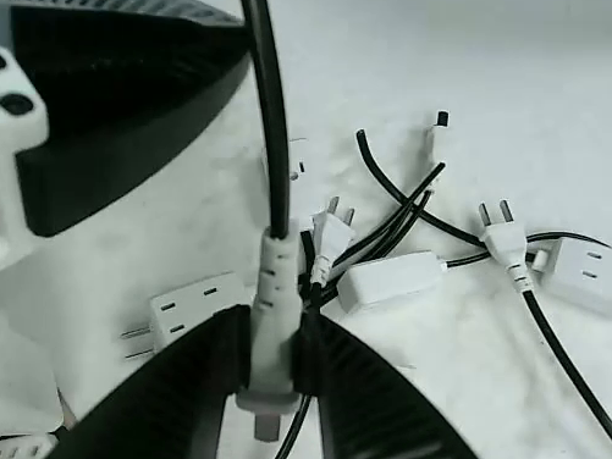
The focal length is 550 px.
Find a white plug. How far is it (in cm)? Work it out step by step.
Position in the image: (605, 280)
Edge pixels: (583, 307), (602, 246)
Size in pixels = √((602 − 583)² + (307 − 246)²) = 64 px
Real size ≈ 3.3 cm
Depth = focal length × real size / size in pixels = 550 × 3.3 / 64 = 28.4 cm
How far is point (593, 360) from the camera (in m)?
0.282
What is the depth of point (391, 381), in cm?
10.8
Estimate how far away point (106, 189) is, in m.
0.109
